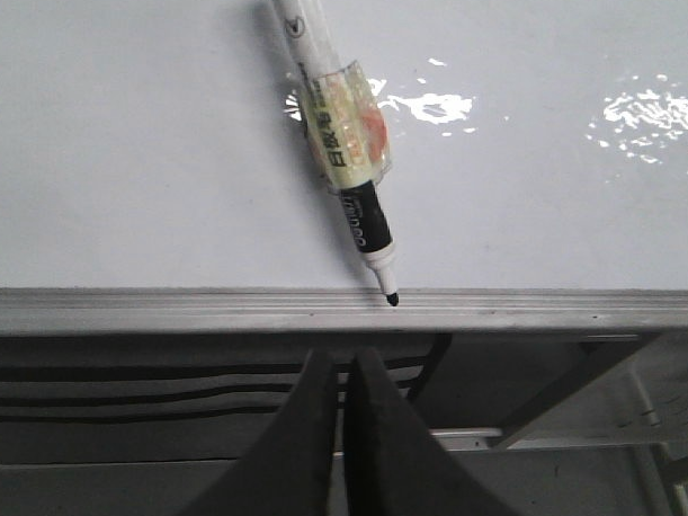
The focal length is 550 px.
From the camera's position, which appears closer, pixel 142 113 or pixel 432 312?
pixel 142 113

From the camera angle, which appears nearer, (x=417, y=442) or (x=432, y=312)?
(x=417, y=442)

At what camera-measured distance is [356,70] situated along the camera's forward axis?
19.1cm

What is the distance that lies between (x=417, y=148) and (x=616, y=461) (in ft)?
3.598

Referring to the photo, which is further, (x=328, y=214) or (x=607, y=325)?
(x=607, y=325)

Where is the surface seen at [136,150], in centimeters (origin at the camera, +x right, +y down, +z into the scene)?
(-7.6, -4.0, 20.3)

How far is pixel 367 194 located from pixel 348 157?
0.62 inches

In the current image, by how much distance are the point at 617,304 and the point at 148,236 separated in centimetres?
21.2

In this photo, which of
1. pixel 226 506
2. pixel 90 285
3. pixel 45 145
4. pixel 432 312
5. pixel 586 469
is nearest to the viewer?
pixel 226 506

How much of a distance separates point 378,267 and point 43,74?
13.6cm

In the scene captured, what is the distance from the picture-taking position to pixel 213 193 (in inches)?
8.41

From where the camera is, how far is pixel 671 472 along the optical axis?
1.002m

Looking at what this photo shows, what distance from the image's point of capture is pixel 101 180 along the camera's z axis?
205 mm

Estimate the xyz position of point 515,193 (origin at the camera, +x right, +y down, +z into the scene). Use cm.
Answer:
(7.3, -2.8, 23.6)

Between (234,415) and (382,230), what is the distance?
0.280m

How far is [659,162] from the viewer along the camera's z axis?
0.797ft

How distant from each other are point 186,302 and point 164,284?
0.45 inches

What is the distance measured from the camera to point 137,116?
7.85 inches

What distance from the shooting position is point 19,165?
19.8cm

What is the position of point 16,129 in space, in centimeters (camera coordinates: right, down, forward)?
(-11.4, -4.5, 19.4)

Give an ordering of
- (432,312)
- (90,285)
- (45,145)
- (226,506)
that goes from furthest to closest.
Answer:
1. (432,312)
2. (90,285)
3. (45,145)
4. (226,506)

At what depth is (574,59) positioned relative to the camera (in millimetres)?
220

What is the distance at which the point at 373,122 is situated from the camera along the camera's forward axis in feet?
0.647
